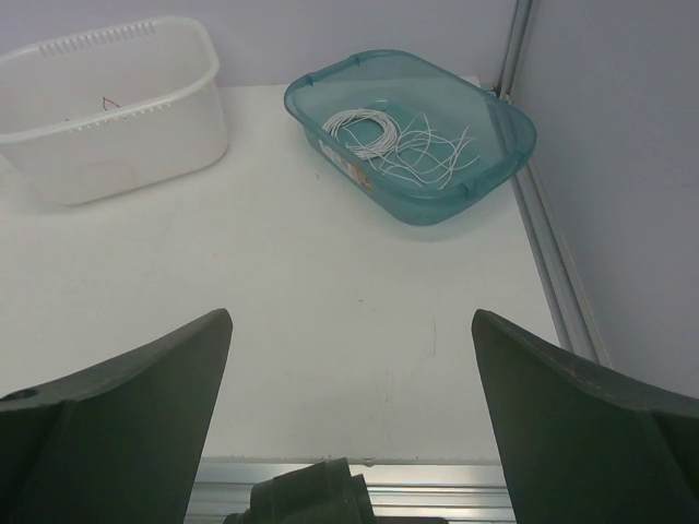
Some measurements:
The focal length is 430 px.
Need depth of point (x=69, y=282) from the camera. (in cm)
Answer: 56.7 cm
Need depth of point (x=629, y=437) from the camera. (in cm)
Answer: 6.2 cm
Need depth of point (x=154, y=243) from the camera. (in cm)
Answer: 60.0 cm
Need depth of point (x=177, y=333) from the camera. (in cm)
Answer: 11.0 cm
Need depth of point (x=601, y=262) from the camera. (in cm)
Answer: 51.4 cm
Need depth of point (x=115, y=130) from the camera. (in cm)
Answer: 56.5 cm
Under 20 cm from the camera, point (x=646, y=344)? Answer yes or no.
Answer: No
